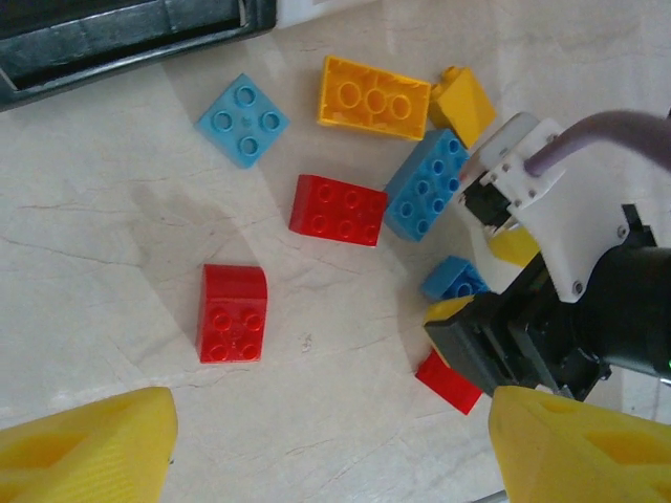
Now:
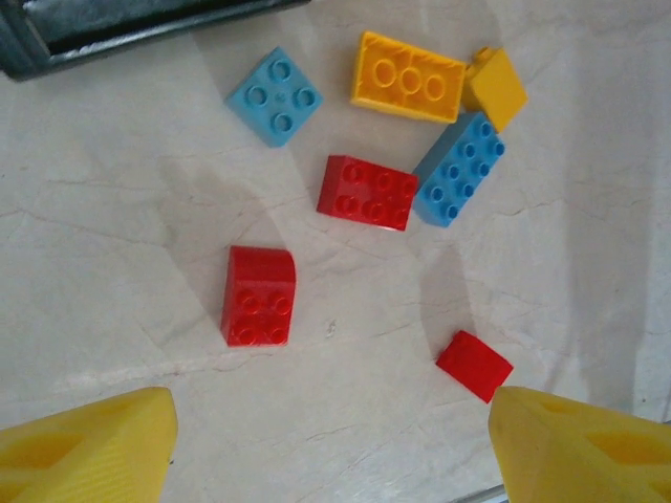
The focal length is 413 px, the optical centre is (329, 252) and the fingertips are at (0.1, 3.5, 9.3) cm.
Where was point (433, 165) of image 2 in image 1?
[402, 181]
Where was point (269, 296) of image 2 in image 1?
[241, 313]
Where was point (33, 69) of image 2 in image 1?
[2, 103]
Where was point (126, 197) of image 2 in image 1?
[99, 220]
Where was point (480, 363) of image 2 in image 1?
[459, 375]
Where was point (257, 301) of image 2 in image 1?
[229, 318]
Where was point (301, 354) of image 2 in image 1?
[277, 369]
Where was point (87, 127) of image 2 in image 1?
[60, 154]
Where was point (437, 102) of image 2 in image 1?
[404, 120]
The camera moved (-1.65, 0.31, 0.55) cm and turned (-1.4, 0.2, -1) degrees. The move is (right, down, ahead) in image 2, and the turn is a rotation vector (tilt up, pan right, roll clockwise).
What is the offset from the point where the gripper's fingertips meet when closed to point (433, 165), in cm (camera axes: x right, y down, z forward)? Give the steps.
Same point in image 1: (402, 181)
Lens distortion: small
With the camera's turn undone = (402, 181) rotated by (1.4, -0.2, 1) degrees = (402, 172)
Parallax in x = 402 - 433 = -31 px
Pixels from centre = 402 - 329 = 73 px
Depth = (focal length * move right - pixels from centre * move ahead) / parallax = (413 * (-1.65) - 73 * 0.55) / (-31) = (-681.45 - 40.15) / (-31) = -721.6 / (-31) = 23.3 cm
Right of the camera = (x - centre x) * depth / focal length = (433 - 329) * 23.3 / 413 = 5.9 cm
Down from the camera = (y - centre y) * depth / focal length = (165 - 252) * 23.3 / 413 = -4.9 cm
From the fingertips = (right, down, depth) - fingertips = (5.9, -4.9, 23.3) - (0.1, 3.5, 9.3) = (5.8, -8.4, 14.0) cm
Between the fingers? no
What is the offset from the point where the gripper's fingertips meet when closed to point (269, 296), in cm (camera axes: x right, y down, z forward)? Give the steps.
Same point in image 1: (241, 313)
Lens distortion: small
With the camera's turn undone = (241, 313) rotated by (1.4, -0.2, 1) degrees = (239, 301)
Parallax in x = 239 - 269 = -30 px
Pixels from centre = 239 - 329 = -90 px
Depth = (focal length * move right - pixels from centre * move ahead) / parallax = (413 * (-1.65) - (-90) * 0.55) / (-30) = (-681.45 - (-49.5)) / (-30) = -631.95 / (-30) = 21.1 cm
Right of the camera = (x - centre x) * depth / focal length = (269 - 329) * 21.1 / 413 = -3.1 cm
Down from the camera = (y - centre y) * depth / focal length = (296 - 252) * 21.1 / 413 = 2.2 cm
From the fingertips = (right, down, depth) - fingertips = (-3.1, 2.2, 21.1) - (0.1, 3.5, 9.3) = (-3.2, -1.3, 11.8) cm
Between the fingers? no
